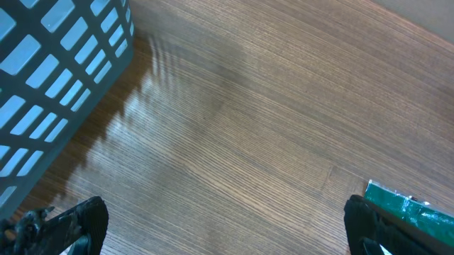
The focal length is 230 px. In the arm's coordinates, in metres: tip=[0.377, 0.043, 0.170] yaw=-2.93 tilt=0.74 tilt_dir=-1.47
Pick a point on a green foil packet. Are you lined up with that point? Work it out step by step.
Green foil packet: at (415, 213)
Where the gripper would land if it went straight down: (209, 199)
Gap right in the image ≈ 0.260 m
Gap up in the image ≈ -0.015 m
Image right, in the arm's axes = (cos(yaw), sin(yaw)) = (cos(-2.93), sin(-2.93)) = (-0.978, -0.210)
Image up, in the arm's axes = (-sin(yaw), cos(yaw)) = (0.210, -0.978)
Move = gap right × image right + gap up × image up = 0.260 × (-0.978, -0.210) + (-0.015) × (0.210, -0.978) = (-0.257, -0.040) m
Goal = tip + move = (0.377, 0.043) + (-0.257, -0.040) = (0.120, 0.003) m
Distance to move = √((-0.257)² + (-0.040)²) = 0.260 m
Lined up (within 0.02 m)? 0.260 ≥ 0.02, so no
